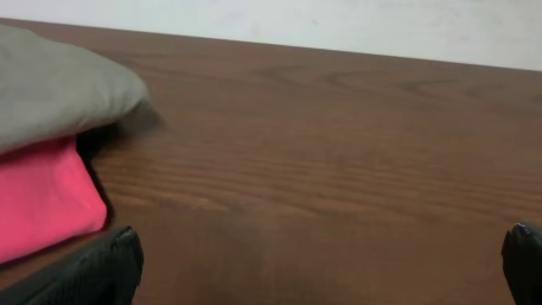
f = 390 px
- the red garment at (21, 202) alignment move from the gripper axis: 20.1cm left, 9.5cm down
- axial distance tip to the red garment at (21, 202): 12.9cm
